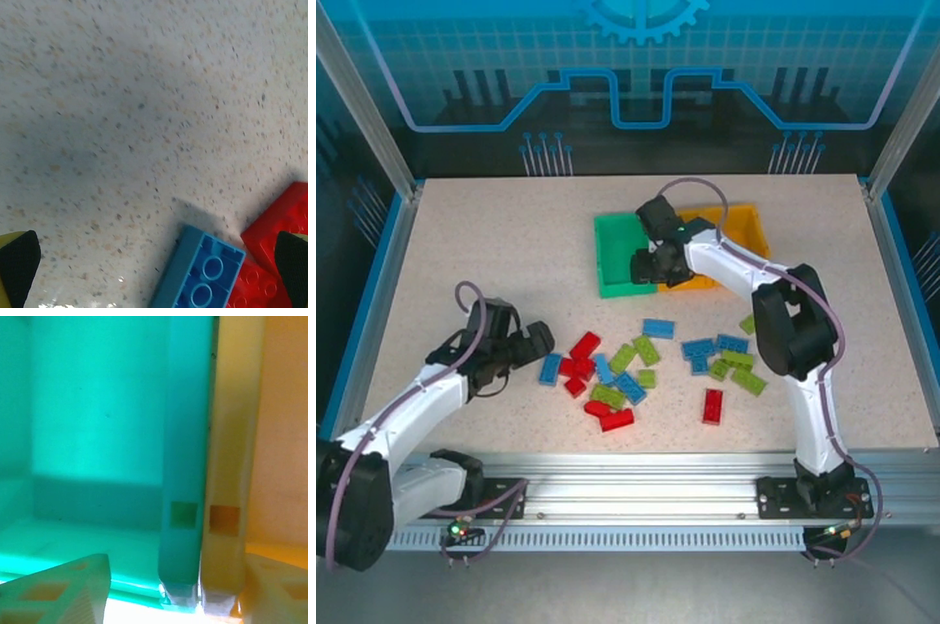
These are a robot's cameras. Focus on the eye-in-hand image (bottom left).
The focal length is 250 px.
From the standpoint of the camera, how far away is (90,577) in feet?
0.245

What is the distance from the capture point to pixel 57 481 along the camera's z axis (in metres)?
0.157

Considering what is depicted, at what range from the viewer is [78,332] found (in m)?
0.148

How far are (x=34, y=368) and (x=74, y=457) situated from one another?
0.194ft

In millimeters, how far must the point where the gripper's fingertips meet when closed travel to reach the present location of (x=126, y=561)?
30

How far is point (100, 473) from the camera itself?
0.491 ft

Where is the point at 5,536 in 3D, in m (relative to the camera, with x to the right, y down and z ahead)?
(-0.079, 0.035, 0.137)

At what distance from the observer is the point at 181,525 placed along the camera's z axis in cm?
6.2

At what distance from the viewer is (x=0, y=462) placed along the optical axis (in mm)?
139

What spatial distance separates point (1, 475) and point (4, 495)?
1.1cm

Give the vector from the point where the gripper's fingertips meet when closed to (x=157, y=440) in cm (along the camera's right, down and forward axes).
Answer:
(-0.4, -5.2, 4.7)

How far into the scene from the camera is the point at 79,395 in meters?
0.150

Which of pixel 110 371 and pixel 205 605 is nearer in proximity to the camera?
pixel 205 605

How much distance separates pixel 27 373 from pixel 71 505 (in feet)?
0.271

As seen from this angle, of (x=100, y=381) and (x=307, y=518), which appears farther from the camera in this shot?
(x=100, y=381)

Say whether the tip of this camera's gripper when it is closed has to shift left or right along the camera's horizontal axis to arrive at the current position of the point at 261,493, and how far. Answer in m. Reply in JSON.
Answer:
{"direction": "right", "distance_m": 0.049}

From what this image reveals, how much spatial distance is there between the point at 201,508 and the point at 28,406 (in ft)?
0.450

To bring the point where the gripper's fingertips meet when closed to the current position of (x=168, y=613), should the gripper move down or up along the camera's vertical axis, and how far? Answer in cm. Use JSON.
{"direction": "down", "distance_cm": 4.8}

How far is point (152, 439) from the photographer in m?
0.140

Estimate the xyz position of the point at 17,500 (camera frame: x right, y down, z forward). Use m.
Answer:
(-0.080, 0.018, 0.152)

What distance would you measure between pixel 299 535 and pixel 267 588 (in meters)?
0.073

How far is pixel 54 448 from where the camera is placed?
0.156 meters

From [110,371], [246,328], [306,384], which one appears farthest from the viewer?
[110,371]

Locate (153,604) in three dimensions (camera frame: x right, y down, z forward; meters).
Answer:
(0.000, 0.058, 0.106)

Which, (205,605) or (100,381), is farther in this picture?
(100,381)

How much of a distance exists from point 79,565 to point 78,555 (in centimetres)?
4.2

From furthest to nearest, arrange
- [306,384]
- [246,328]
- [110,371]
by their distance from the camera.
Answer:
[110,371] → [306,384] → [246,328]
